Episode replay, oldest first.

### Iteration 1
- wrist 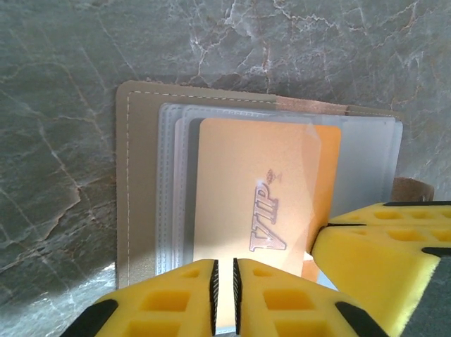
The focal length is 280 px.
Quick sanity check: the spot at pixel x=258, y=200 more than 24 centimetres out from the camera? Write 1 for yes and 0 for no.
0


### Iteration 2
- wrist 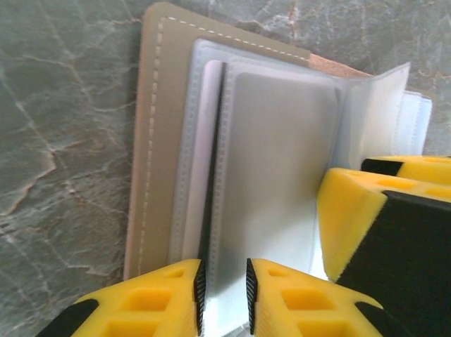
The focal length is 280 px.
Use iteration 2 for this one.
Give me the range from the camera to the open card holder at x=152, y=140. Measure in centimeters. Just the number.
7.6

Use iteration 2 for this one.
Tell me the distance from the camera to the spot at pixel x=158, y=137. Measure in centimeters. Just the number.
7.7

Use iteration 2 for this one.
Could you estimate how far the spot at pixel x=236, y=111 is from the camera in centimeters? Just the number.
8.3

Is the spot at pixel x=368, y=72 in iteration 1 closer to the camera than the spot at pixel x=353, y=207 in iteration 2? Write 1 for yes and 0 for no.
0

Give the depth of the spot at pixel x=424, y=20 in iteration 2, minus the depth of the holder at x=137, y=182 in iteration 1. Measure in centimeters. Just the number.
3.7

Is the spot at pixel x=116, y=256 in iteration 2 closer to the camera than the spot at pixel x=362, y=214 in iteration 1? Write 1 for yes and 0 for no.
1

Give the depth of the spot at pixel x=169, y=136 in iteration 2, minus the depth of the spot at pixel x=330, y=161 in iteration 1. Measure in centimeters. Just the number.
-2.8

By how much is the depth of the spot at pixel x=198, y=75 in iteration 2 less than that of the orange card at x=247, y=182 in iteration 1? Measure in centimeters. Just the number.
2.1

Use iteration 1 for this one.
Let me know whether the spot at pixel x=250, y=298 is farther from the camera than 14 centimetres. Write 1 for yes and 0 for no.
0

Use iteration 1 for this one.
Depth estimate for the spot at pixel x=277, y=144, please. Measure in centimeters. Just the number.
9.9

